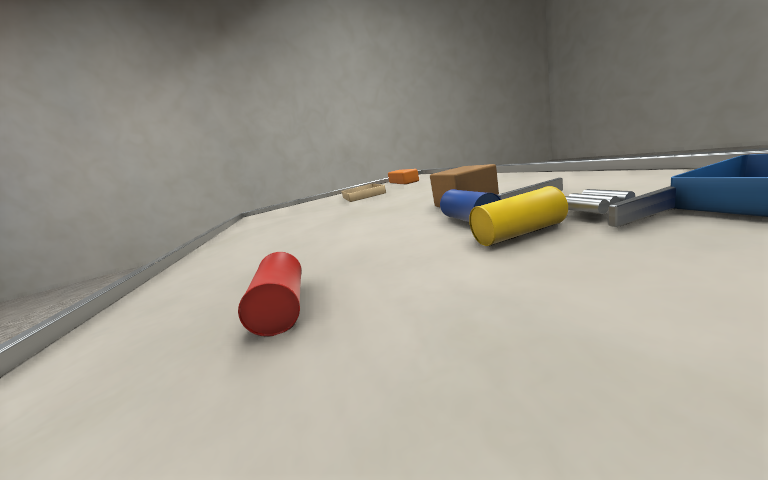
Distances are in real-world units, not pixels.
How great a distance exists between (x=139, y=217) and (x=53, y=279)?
1.888 m

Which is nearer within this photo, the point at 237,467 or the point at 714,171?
the point at 237,467

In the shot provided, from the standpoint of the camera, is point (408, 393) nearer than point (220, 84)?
Yes

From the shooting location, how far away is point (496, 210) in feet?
1.303

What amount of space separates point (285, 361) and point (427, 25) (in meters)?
7.472

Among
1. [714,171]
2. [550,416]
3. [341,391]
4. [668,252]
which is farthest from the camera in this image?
[714,171]

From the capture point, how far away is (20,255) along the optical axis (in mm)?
5016

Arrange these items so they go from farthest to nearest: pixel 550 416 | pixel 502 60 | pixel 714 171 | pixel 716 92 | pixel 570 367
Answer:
pixel 502 60, pixel 716 92, pixel 714 171, pixel 570 367, pixel 550 416

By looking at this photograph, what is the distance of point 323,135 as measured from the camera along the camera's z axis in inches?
232.55

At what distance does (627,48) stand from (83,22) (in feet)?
31.323

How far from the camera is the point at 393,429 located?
0.170 metres

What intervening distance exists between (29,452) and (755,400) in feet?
1.563

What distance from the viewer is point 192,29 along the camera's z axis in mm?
4968

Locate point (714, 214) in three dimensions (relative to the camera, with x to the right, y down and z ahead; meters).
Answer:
(0.421, -0.032, 0.356)

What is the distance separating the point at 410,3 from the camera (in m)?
5.801

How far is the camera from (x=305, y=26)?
17.730 feet

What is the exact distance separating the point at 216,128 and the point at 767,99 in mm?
8711

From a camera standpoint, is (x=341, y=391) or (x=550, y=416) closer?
(x=550, y=416)

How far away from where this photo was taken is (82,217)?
513.3cm

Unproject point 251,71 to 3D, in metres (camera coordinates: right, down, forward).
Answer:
(-2.524, -3.210, 5.331)

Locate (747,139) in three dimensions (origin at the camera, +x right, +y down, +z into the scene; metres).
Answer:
(5.438, -1.504, 4.187)

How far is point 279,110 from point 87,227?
4160mm

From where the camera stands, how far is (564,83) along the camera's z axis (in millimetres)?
6640
